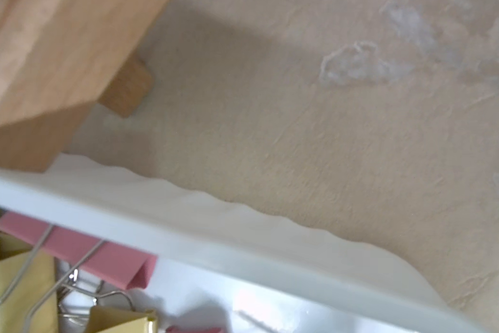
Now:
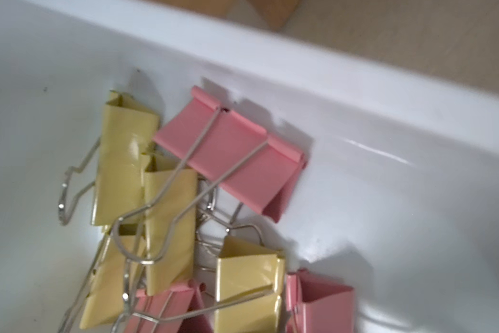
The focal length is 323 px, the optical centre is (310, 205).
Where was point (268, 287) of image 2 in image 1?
out of view
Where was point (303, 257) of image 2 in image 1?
[171, 312]
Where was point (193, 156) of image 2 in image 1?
[45, 242]
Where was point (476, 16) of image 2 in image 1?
[292, 117]
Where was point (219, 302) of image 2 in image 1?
out of view
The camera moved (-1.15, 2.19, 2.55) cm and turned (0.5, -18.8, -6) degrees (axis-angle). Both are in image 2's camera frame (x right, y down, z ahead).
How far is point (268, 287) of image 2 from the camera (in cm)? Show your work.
In image 1: out of view, so can't triangulate
Estimated depth ≈ 12.3 cm
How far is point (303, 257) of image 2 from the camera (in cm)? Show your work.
In image 1: (171, 312)
Lens distortion: small, but non-square pixels can throw off triangulation
Estimated depth ≈ 12.9 cm
